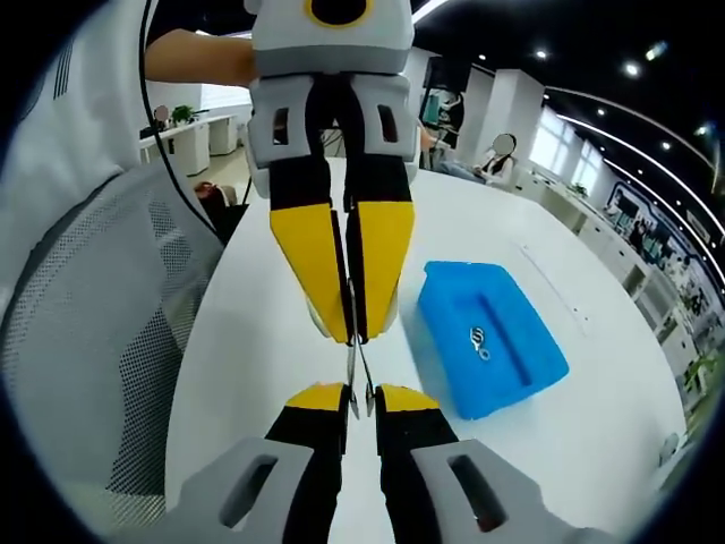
Input: What distance separates the point at [237, 305] from the camera in centimeters? Answer in a sentence.
Output: In this image, the depth of the point at [237, 305] is roughly 22.8 cm.
Input: Estimate the camera's range to the point at [512, 198]. In centimeters, please. Answer in a sentence.
Output: The picture puts the point at [512, 198] at a depth of 83.9 cm.
Input: As seen in the photo, which lies farther from the camera: the point at [340, 277] or the point at [536, 117]? Answer in a sentence.
Output: Of the point at [340, 277] and the point at [536, 117], the one sitting further away is the point at [536, 117].
Input: How far back from the lens is the point at [241, 431] in centimeters? Answer in a sentence.
Output: In camera coordinates, the point at [241, 431] has a depth of 13.8 cm.
Input: The point at [175, 219] — depth in centimeters? Answer in a sentence.
Output: The point at [175, 219] has a depth from the camera of 22.6 cm.
Input: Estimate how far the point at [175, 219] lies from the point at [241, 431] in the physical scene. In centimeters, please. Answer in a sentence.
Output: The point at [241, 431] and the point at [175, 219] are 25.5 cm apart.
Input: Distance of the point at [255, 356] from the lens in centimeters? Answer in a sentence.
Output: The distance between the lens and the point at [255, 356] is 19.0 cm.
